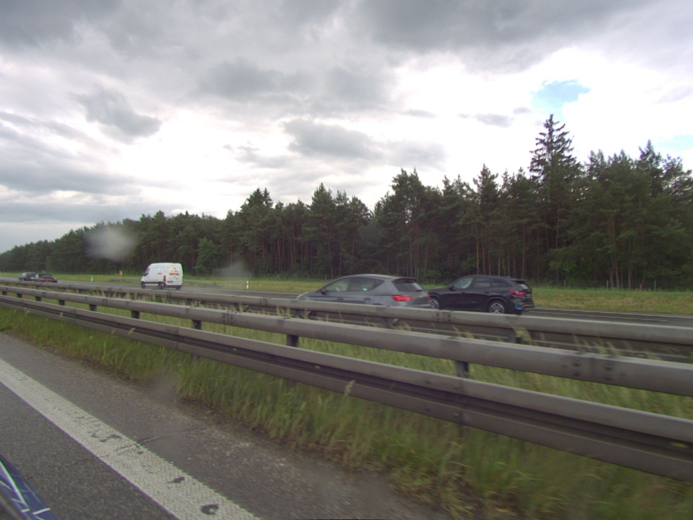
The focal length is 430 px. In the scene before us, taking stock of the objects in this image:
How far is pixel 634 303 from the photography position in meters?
4.47

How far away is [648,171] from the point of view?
42705 mm

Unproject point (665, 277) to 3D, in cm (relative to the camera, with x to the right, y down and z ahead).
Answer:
(2878, 148, 3877)

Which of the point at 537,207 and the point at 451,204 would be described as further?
the point at 451,204

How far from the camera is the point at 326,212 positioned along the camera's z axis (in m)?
64.9

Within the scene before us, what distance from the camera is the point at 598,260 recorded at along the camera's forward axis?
42.5 meters

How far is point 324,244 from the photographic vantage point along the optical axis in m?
64.8

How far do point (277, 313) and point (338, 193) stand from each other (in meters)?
60.0

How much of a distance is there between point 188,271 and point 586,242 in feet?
126

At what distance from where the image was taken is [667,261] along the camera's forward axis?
129 feet

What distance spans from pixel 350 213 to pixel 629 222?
3720cm

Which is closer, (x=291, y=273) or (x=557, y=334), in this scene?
(x=557, y=334)

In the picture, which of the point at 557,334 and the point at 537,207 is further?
the point at 537,207

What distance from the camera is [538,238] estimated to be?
1952 inches

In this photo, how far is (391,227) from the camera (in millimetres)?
56831

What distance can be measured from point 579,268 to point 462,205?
47.5 feet

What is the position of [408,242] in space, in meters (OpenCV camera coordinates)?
(8.63, -2.39, 59.87)

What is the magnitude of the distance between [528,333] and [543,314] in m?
0.44

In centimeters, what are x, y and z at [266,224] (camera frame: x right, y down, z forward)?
(-1345, -580, 7234)

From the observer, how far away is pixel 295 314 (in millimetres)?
8368

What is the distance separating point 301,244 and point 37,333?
227ft

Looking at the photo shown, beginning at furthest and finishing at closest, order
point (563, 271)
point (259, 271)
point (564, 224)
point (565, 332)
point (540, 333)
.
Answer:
1. point (259, 271)
2. point (563, 271)
3. point (564, 224)
4. point (540, 333)
5. point (565, 332)

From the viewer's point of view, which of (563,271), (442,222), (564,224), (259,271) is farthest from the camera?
(259,271)
